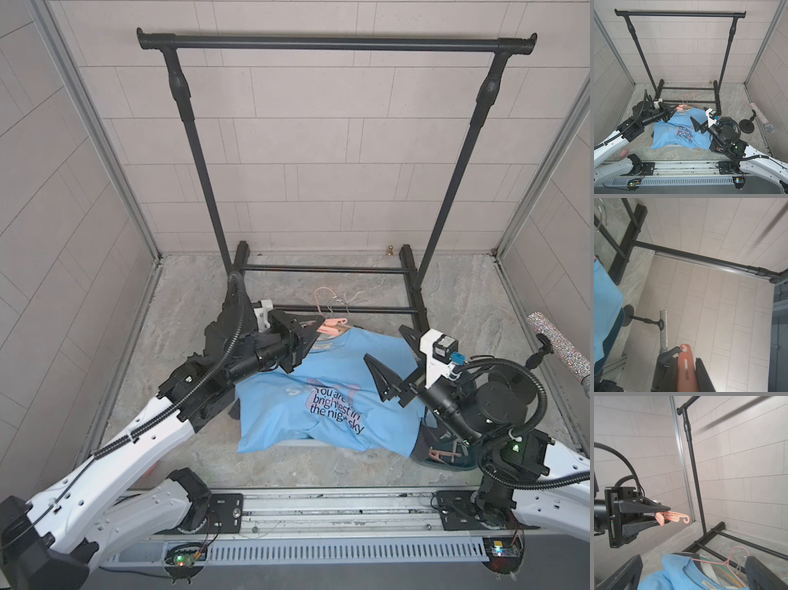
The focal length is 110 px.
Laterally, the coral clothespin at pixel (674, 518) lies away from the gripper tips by 3.4 cm left.
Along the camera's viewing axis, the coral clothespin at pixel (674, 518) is 20.1 cm out.
